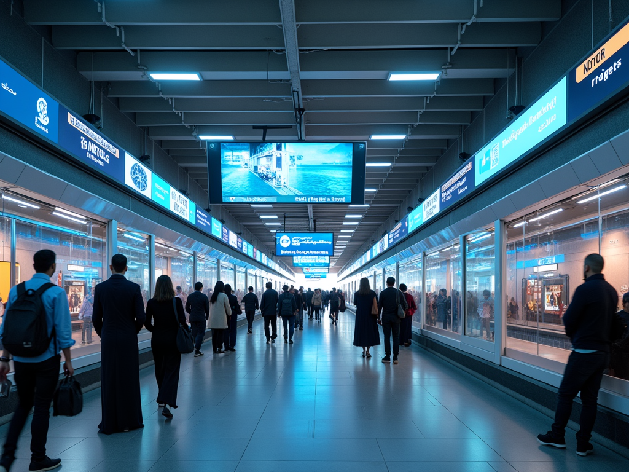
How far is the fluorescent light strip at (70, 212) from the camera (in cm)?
665.6
